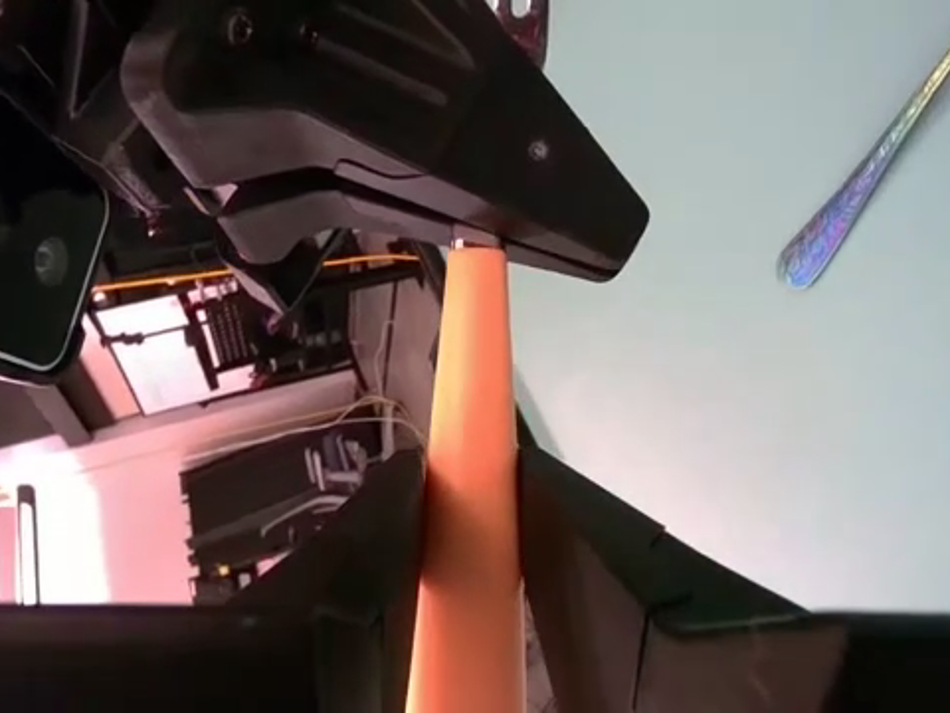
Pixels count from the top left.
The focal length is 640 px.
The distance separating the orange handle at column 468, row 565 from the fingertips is 2.2cm.
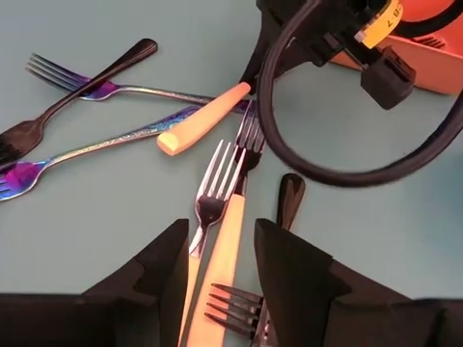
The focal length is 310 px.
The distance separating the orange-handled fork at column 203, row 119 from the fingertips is 14.6cm.
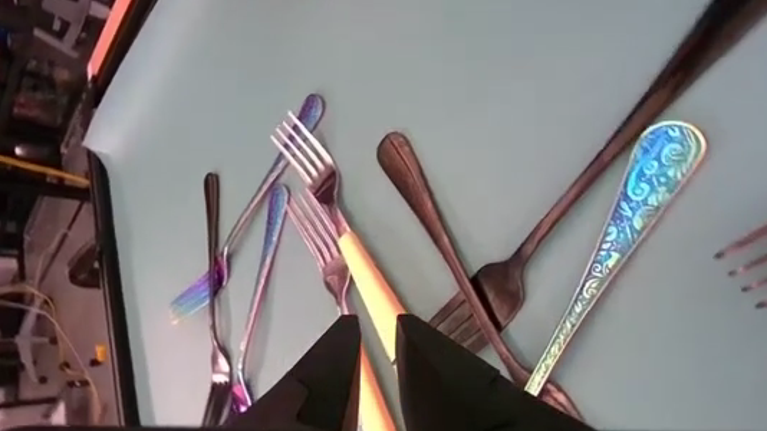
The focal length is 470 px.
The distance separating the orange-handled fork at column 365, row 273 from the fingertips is 13.2cm.
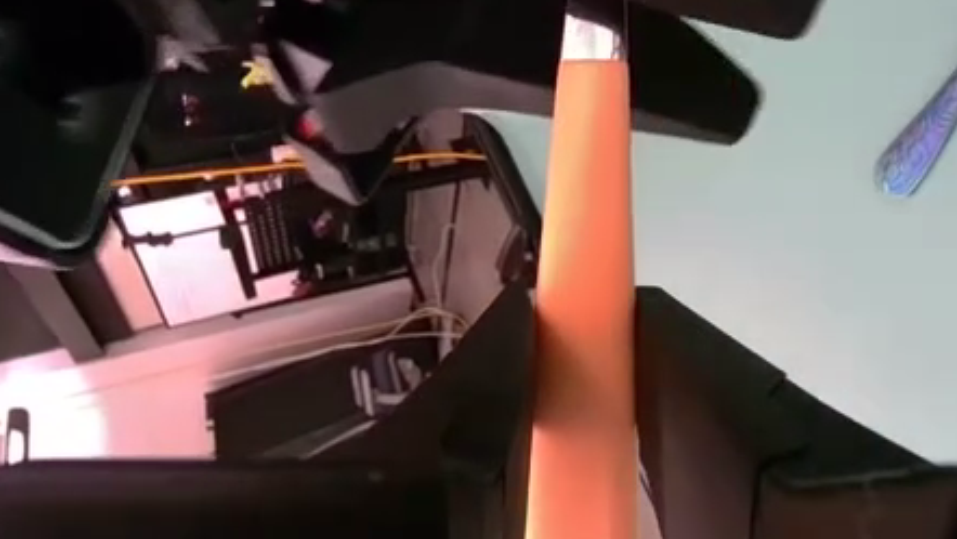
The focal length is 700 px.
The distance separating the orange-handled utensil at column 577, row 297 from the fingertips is 1.7cm.
